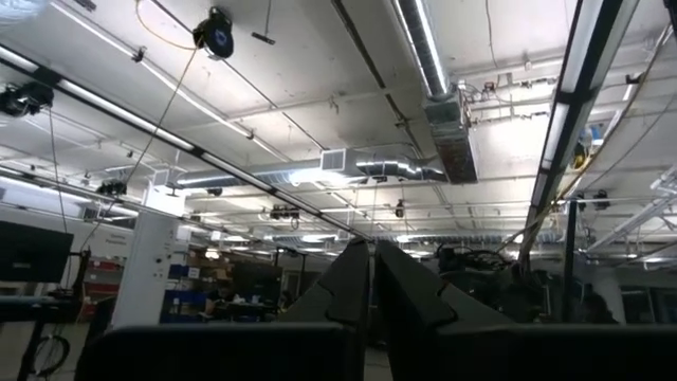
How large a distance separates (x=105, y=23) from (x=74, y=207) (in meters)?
3.296

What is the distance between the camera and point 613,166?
3534mm

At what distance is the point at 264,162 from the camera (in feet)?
13.921

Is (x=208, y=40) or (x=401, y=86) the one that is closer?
(x=208, y=40)

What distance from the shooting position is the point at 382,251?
0.095 m

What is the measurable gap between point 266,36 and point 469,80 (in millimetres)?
1571

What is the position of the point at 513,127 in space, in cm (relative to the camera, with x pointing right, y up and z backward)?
(158.7, 61.2, -314.5)

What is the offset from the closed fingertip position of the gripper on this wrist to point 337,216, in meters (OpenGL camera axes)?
(-0.066, -0.328, -5.180)

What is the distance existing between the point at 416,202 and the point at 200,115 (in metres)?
3.140

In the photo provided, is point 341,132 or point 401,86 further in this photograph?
point 341,132

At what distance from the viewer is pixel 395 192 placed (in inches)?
190.56

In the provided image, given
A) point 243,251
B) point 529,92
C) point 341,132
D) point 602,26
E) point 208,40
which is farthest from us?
point 243,251

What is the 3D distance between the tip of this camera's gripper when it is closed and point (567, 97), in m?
2.473

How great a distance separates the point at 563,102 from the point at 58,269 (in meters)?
3.823

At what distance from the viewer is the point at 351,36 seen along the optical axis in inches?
92.68

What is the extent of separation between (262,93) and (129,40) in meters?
1.042

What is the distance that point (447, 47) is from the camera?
2.396 metres

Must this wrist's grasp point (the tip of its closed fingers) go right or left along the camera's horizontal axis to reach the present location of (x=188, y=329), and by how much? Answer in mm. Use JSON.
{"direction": "left", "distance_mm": 25}

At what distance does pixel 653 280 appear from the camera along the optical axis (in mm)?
4439

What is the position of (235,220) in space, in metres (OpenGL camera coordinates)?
(-1.638, -0.413, -5.281)

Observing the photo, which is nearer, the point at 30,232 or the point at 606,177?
the point at 30,232

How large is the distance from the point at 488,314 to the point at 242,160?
435.4cm

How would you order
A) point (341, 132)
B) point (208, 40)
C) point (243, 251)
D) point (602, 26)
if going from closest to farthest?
point (602, 26)
point (208, 40)
point (341, 132)
point (243, 251)

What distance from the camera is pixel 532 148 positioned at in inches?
135.52

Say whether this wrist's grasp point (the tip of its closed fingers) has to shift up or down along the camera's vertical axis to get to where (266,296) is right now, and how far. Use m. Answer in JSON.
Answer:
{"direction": "down", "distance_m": 1.382}

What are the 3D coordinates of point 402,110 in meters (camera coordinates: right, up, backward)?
(0.554, 0.757, -3.119)

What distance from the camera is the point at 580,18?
1.615 m
